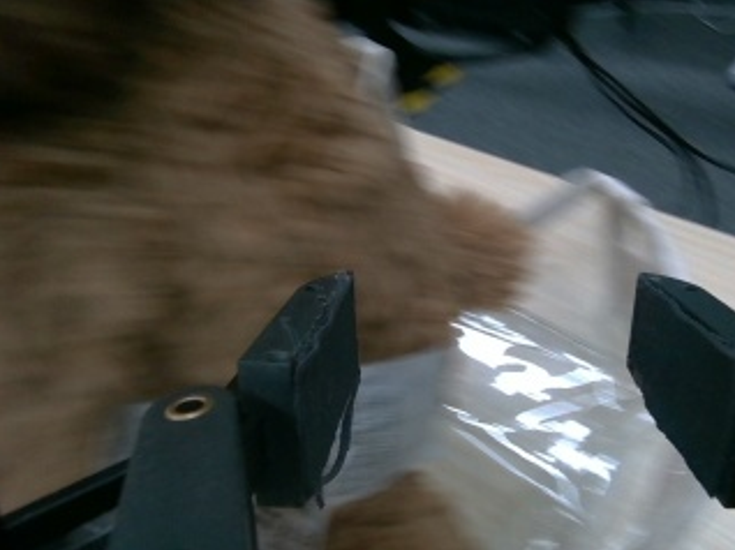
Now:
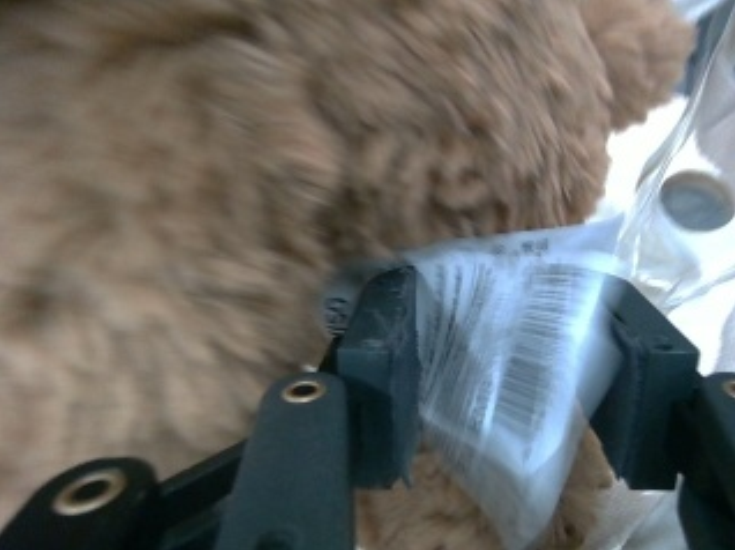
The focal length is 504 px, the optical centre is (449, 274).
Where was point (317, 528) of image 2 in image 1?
on the gripper
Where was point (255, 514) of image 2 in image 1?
on the gripper
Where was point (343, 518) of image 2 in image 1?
on the gripper
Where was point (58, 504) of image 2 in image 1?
on the gripper
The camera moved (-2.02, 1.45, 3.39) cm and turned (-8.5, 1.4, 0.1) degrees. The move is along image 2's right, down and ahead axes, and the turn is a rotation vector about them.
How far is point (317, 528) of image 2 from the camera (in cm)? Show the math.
Same point in image 1: it moves with the camera, so can't triangulate
Depth by eye ≈ 4.8 cm
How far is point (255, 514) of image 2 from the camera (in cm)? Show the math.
Same point in image 1: it moves with the camera, so can't triangulate
Depth by eye ≈ 5.0 cm
